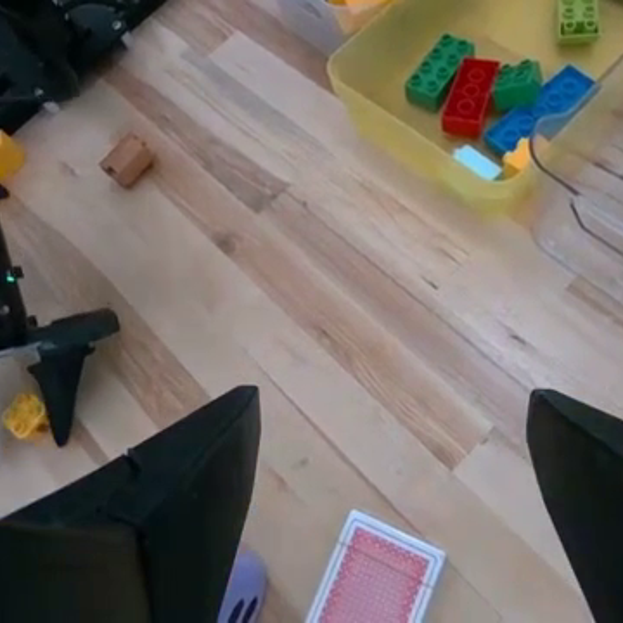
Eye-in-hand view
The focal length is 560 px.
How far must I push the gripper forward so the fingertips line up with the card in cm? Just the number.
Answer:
18.6
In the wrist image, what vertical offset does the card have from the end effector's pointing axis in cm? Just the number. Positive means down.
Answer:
22.9
